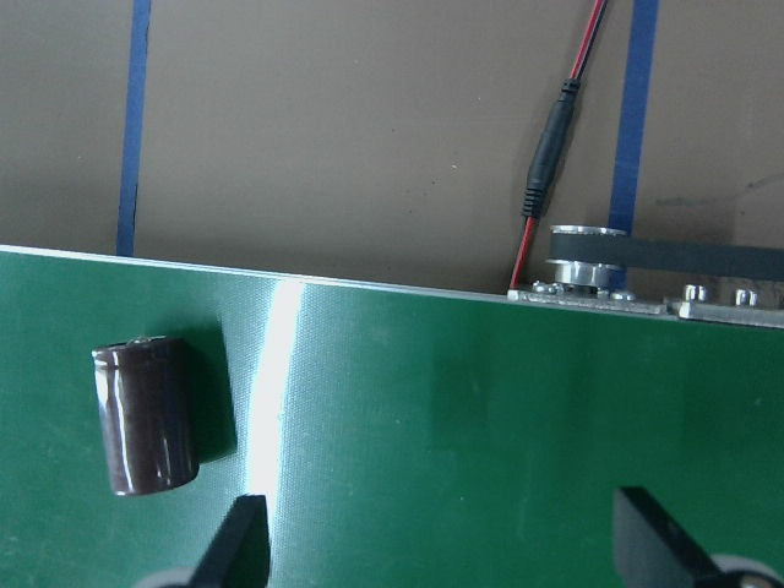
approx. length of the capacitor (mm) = 57
